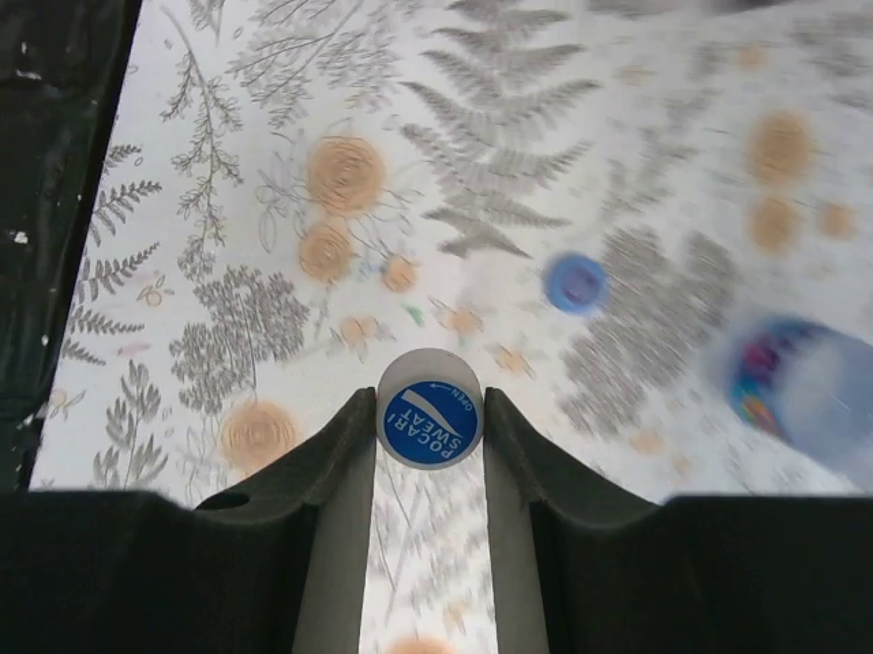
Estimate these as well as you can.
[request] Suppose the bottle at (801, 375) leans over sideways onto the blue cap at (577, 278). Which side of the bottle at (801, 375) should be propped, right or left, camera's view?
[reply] left
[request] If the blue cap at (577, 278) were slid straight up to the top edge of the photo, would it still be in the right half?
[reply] yes
